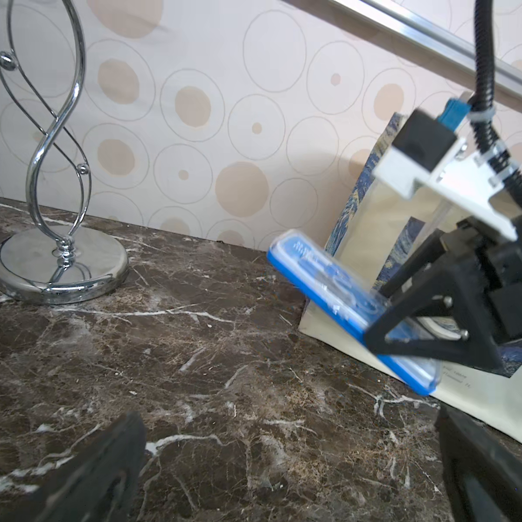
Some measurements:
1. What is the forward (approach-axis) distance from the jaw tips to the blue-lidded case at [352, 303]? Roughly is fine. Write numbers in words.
five inches
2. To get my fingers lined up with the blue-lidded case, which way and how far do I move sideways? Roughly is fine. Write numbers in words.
right by two inches
